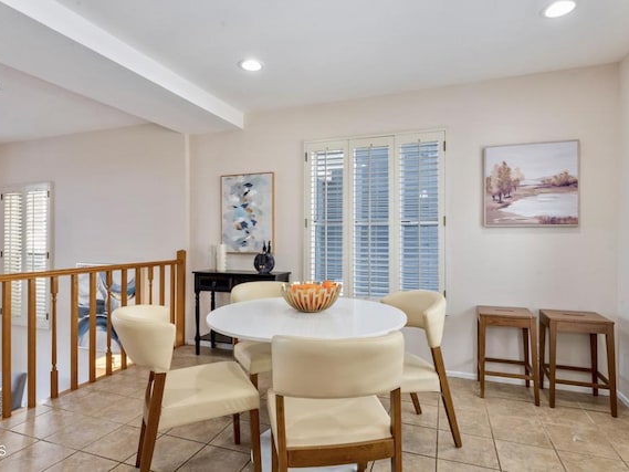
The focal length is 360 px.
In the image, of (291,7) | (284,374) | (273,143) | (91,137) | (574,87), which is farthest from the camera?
(91,137)

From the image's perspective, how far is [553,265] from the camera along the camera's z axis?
2818 millimetres

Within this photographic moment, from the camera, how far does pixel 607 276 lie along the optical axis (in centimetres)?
271

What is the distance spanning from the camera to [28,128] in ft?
14.4

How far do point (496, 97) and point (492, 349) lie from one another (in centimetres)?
209

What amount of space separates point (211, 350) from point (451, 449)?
251cm

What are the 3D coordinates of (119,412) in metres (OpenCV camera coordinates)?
(-1.34, 1.22, 2.46)

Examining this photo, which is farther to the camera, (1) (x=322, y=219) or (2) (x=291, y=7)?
(1) (x=322, y=219)

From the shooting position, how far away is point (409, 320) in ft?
7.87

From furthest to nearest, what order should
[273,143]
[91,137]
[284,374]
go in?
[91,137] → [273,143] → [284,374]

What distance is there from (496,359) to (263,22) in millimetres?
2958

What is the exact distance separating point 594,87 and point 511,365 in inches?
88.5

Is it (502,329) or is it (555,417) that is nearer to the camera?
(555,417)

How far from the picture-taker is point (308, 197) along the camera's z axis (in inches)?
138

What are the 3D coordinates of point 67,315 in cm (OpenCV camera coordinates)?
(-317, 102, 457)

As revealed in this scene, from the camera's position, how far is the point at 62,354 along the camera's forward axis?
457 centimetres

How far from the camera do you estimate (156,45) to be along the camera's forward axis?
95.2 inches

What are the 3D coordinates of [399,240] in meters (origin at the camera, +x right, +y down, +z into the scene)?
(0.76, 0.04, 3.19)

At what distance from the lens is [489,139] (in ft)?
9.75

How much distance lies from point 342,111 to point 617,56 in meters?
2.10

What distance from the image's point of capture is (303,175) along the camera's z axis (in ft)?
11.6

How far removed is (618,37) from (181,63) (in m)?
3.01
